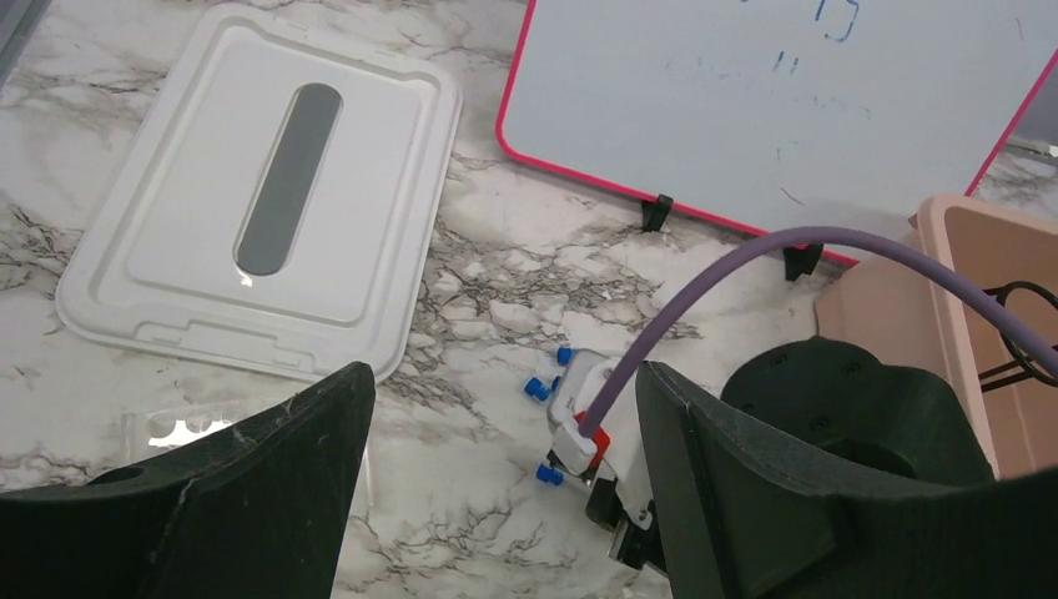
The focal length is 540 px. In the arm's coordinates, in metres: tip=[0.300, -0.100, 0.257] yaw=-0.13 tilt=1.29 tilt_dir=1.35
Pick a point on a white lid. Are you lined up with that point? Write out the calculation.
White lid: pixel (247, 261)
Where the gripper would land if lowered vertically: (420, 470)
Offset right in the picture: about -0.127 m
Offset up in the picture: about 0.132 m
Picture right, in the arm's axes = (cos(yaw), sin(yaw)) = (cos(-0.13), sin(-0.13)) = (0.992, -0.130)
Picture up, in the arm's axes = (-sin(yaw), cos(yaw)) = (0.130, 0.992)
Move = offset right * picture right + offset up * picture up = -0.127 * (0.992, -0.130) + 0.132 * (0.130, 0.992) = (-0.109, 0.147) m
Goal = tip + move = (0.300, -0.100) + (-0.109, 0.147) = (0.191, 0.047) m
Length of the move = sqrt((-0.109)^2 + 0.147^2) = 0.183 m
Lined up (within 0.02 m)? 0.183 >= 0.02, so no
